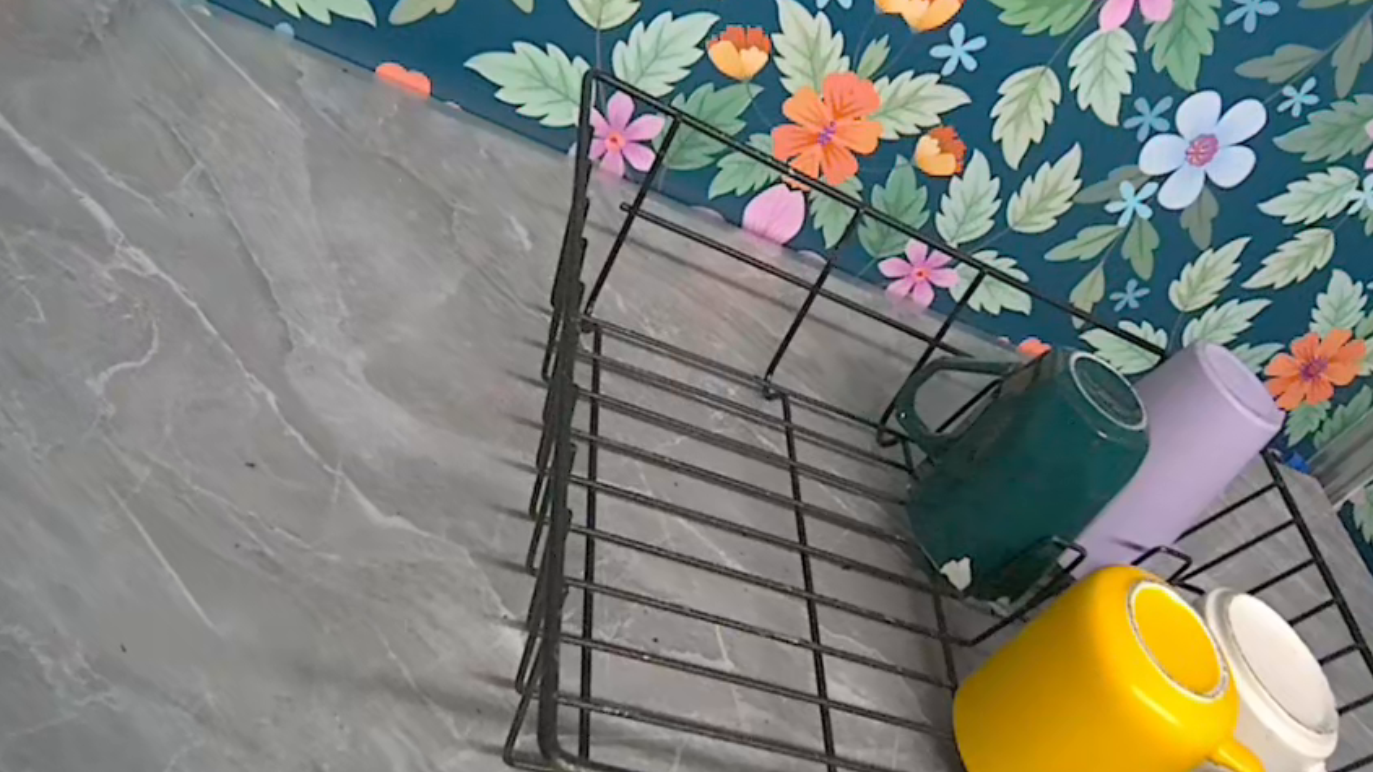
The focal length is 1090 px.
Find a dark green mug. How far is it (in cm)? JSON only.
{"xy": [1039, 457], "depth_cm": 51.3}
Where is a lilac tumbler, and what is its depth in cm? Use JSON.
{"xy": [1211, 416], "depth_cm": 56.4}
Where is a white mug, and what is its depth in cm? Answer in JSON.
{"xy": [1287, 701], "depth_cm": 49.3}
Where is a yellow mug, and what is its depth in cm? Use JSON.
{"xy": [1104, 701], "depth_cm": 42.7}
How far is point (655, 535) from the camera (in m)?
0.507
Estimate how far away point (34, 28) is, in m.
0.510
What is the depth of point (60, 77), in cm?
49.9
